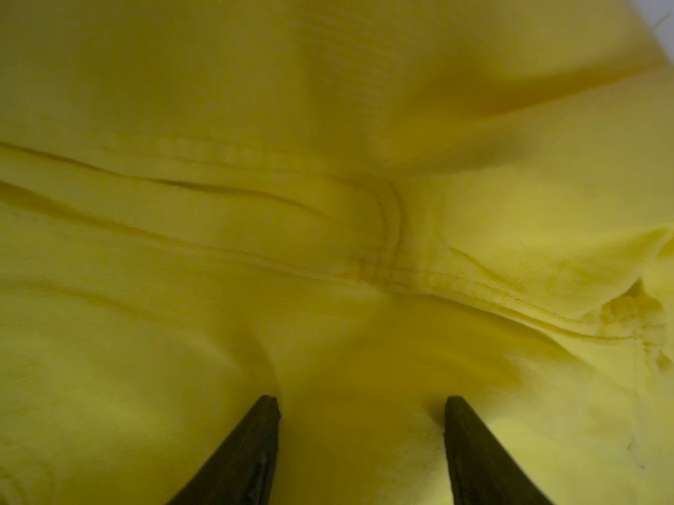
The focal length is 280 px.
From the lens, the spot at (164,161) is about 3.3 inches away.
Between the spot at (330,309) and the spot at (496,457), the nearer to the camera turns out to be the spot at (496,457).
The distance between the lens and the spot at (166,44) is 3.1 inches.
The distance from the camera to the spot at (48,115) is 3.1 inches.
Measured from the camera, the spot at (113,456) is 3.9 inches away.
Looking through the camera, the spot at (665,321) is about 4.3 inches away.
